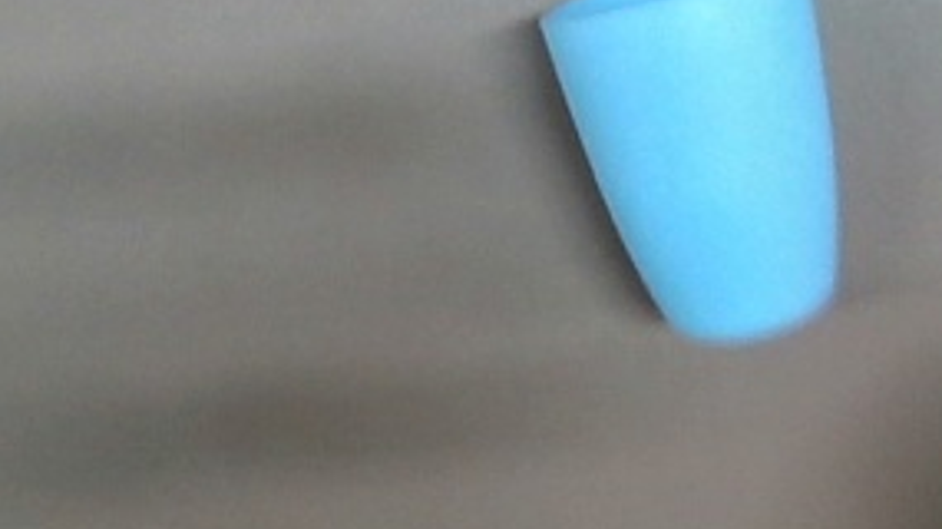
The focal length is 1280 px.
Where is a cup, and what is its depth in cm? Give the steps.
Location: (689, 67)
Edges: (597, 180), (828, 123)
Apparent size = √((828 - 597)² + (180 - 123)²) = 238 px
Real size ≈ 6.8 cm
Distance from the camera = focal length · real size / apparent size = 1280 · 6.8 / 238 = 36.6 cm
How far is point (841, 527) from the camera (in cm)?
44.7
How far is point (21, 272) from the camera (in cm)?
42.8
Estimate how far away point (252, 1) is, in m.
0.407
